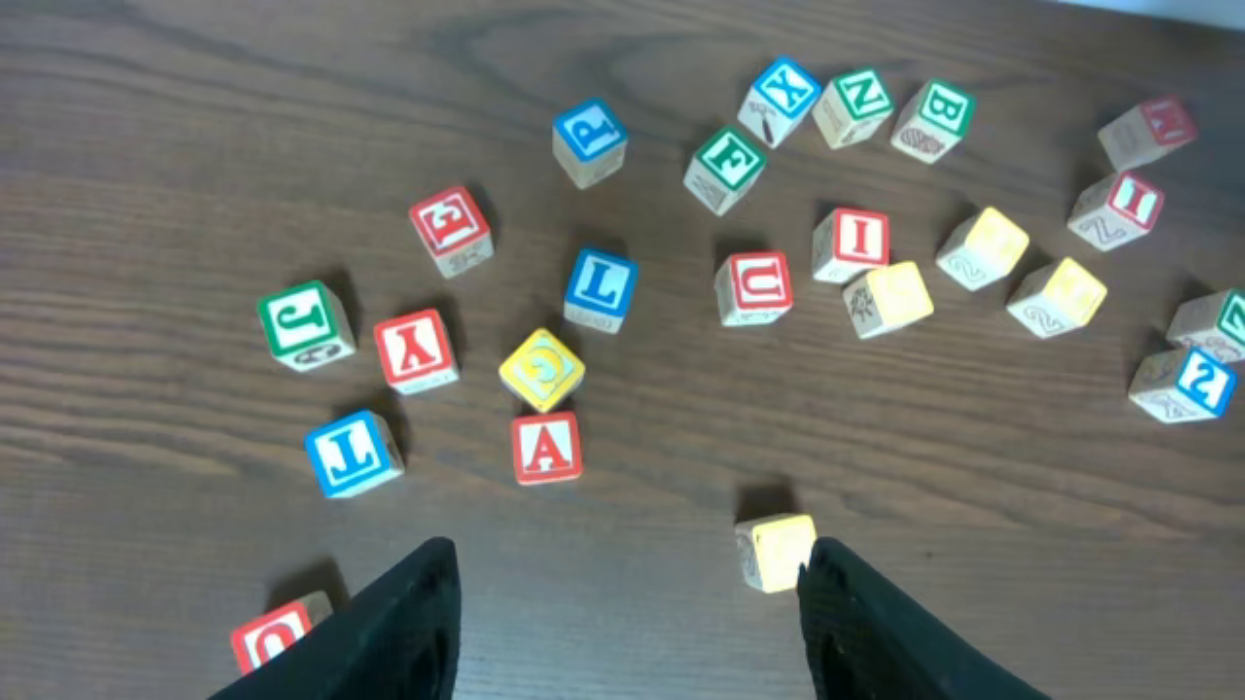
Question: For a two-finger grasp, how wide is the blue-lettered wooden cube at (604,279)? Reply in plain English.
Answer: About 30 mm across.

Question: Estimate how far from the lens the blue-lettered wooden cube at (604,279) is. Reply in plain English.
Answer: It's 311 mm away.

